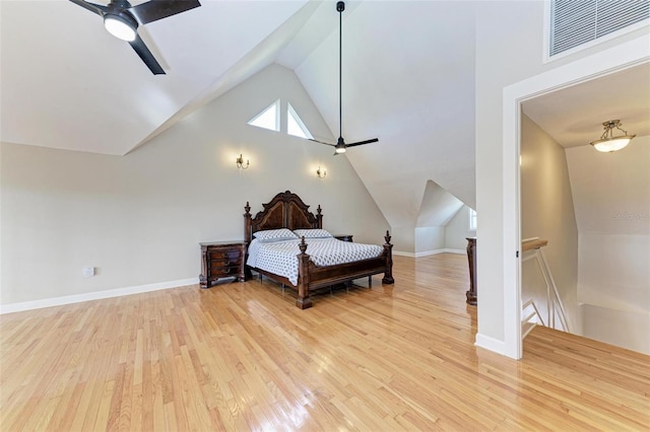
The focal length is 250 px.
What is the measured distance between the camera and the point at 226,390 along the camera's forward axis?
170 cm

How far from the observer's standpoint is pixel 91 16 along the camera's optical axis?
6.07 ft

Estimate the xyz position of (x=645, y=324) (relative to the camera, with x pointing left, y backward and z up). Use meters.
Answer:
(-4.60, -3.59, -1.55)

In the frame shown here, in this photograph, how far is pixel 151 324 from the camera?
2.78 metres

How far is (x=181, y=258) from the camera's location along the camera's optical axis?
4.30 meters

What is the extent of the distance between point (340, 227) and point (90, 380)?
5.34 metres

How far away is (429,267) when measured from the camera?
5.76 m

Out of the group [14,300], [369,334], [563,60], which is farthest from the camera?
[14,300]

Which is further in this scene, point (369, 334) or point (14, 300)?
point (14, 300)

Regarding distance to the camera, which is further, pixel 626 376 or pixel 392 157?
pixel 392 157

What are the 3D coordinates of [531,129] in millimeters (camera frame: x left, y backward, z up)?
(-2176, -2631, 914)

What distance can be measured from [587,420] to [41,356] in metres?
4.00

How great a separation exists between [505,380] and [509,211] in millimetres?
1261

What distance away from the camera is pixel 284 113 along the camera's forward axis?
5680 millimetres

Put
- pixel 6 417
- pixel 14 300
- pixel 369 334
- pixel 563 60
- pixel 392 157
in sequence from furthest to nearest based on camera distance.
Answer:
pixel 392 157 > pixel 14 300 > pixel 369 334 > pixel 563 60 > pixel 6 417

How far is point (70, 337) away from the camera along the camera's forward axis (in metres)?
2.49

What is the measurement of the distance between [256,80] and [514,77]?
4.65 metres

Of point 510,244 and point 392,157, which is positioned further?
point 392,157

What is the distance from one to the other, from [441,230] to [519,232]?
639 cm

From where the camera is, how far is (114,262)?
12.3 ft

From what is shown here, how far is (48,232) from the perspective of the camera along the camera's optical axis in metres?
3.36

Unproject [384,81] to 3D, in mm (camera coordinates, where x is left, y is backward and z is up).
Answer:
(-1080, -4543, 2447)

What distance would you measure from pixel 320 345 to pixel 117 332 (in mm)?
2129
